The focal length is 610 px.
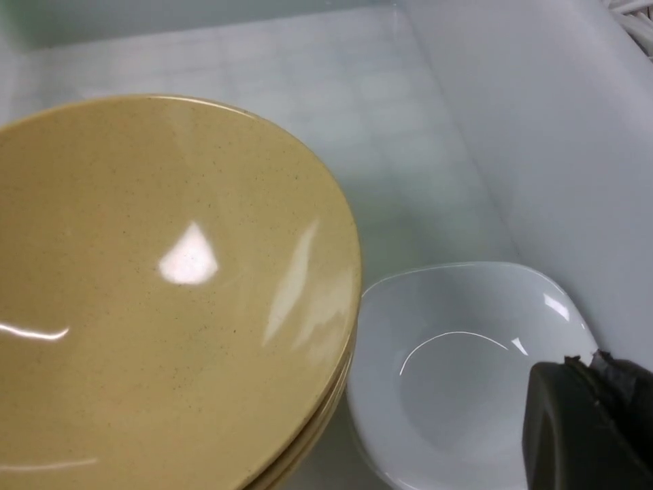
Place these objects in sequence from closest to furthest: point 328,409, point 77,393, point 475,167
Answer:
point 328,409 → point 77,393 → point 475,167

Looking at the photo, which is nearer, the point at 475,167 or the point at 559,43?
the point at 559,43

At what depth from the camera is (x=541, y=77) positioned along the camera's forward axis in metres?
0.34

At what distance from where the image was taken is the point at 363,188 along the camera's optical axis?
1.417ft

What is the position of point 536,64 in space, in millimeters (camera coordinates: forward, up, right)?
(341, 101, 117)

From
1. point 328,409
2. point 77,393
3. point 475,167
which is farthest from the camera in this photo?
point 475,167

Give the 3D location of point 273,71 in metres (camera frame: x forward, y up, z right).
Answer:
(0.517, 0.145, -0.044)

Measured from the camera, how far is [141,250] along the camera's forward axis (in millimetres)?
336

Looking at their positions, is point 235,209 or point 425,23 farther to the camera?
point 425,23

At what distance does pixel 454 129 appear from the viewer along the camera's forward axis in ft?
1.53

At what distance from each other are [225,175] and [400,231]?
135mm

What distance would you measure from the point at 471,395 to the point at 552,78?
174mm

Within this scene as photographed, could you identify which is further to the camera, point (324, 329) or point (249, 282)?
point (249, 282)

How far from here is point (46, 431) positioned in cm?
28.1

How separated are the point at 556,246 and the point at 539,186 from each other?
0.04 meters

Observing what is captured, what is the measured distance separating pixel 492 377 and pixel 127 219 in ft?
0.70

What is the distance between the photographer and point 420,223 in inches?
16.15

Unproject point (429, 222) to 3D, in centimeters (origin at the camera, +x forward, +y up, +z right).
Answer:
(41.1, 1.5, 6.9)

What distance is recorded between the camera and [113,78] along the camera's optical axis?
51.9cm

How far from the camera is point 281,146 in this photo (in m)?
0.30

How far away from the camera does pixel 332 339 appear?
0.785 ft

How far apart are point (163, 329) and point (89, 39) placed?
34.2 centimetres

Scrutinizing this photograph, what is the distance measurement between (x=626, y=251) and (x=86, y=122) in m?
0.28
